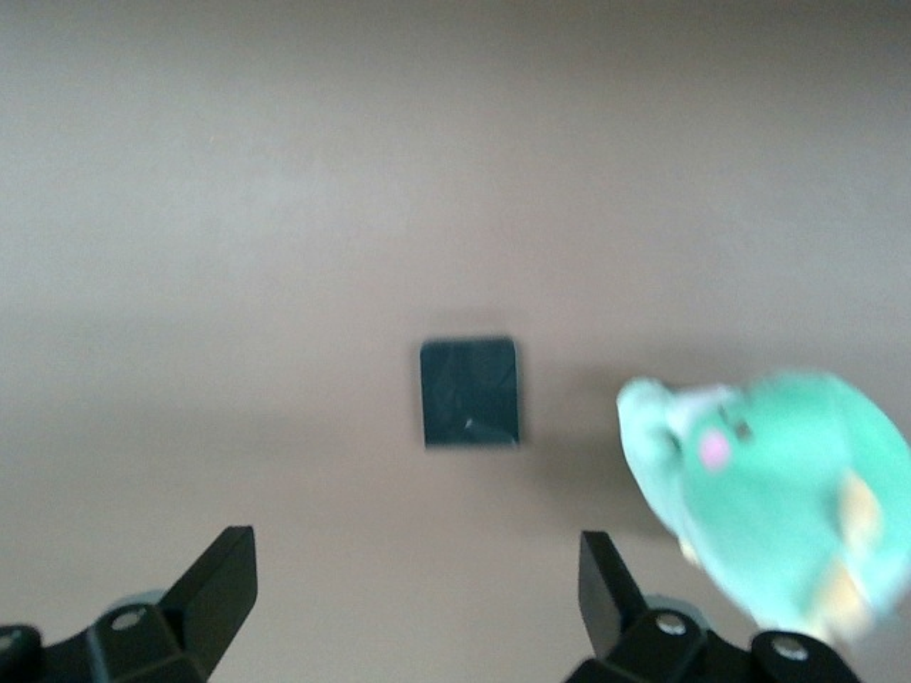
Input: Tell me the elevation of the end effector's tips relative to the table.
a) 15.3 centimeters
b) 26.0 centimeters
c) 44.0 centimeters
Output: b
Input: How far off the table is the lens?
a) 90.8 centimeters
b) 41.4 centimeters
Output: b
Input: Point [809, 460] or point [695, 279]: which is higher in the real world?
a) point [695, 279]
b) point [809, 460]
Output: b
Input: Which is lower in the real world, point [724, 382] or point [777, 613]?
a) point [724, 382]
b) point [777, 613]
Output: a
